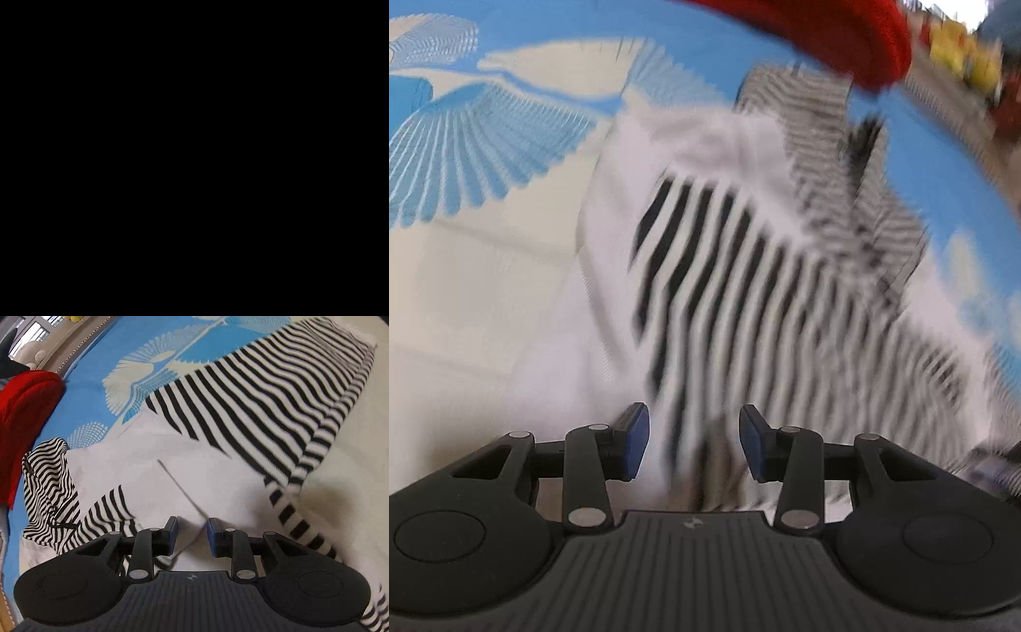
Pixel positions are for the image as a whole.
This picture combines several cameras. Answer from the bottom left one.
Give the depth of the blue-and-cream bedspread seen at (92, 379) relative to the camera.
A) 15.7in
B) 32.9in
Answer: A) 15.7in
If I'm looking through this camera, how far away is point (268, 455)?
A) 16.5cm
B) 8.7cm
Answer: A) 16.5cm
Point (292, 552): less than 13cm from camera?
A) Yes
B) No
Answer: A) Yes
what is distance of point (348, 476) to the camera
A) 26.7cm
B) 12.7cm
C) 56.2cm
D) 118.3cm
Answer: B) 12.7cm
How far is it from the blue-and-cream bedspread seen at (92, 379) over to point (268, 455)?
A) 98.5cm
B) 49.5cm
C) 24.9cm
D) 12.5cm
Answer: B) 49.5cm
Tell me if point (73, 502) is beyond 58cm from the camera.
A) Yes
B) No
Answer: B) No
